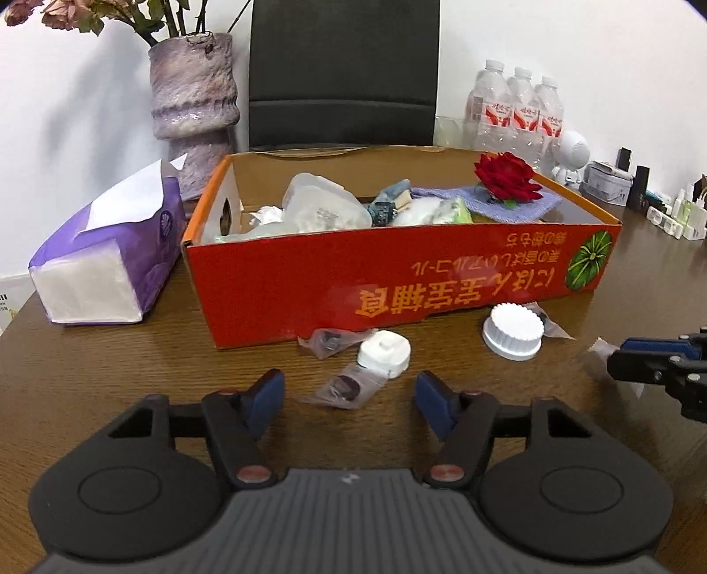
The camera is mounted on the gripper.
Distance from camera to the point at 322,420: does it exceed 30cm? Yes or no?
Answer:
no
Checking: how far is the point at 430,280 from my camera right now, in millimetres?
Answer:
190
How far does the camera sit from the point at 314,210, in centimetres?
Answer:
23.9
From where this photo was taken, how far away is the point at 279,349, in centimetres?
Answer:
19.1
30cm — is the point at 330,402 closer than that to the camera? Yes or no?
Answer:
yes
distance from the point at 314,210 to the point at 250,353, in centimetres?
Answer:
11.5
